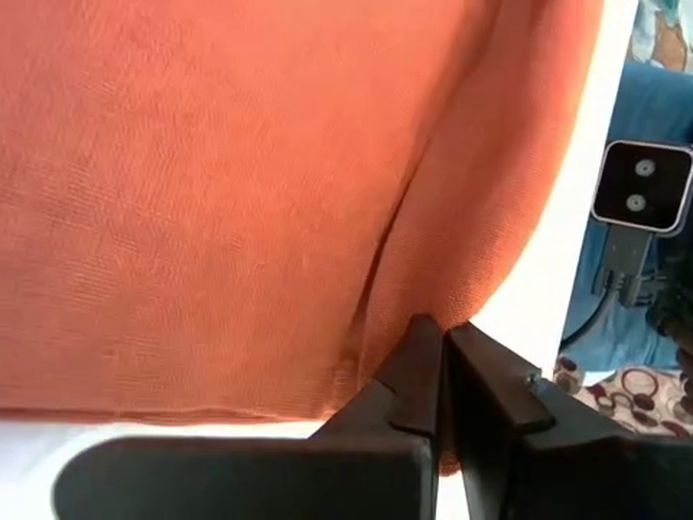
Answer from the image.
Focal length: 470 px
Prompt: Between the point at 661,187 and the towel at 218,188, what's the distance in mm? Leave out the unit.
Response: 234

Prompt: how far the point at 487,283 from the point at 25,364
[mm] Leave out the unit.
Response: 93

Prompt: I need to know which is nearer the camera, the point at 257,298 or the point at 68,301.
Response: point at 68,301

Prompt: Depth to the point at 651,162, please. [mm] Leave out the unit.
Response: 231

Prompt: Say the depth of the point at 100,280. [mm] Leave out the unit.
Response: 84

